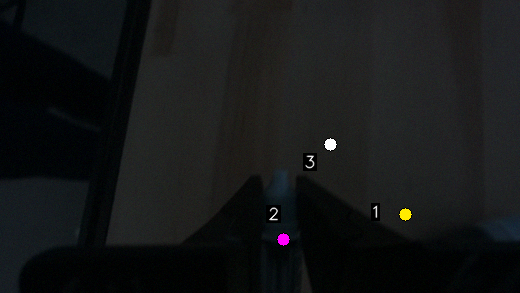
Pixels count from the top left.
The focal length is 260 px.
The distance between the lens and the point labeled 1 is 11.8 cm.
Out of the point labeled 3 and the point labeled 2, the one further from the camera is the point labeled 3.
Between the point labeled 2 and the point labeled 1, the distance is 6.2 cm.
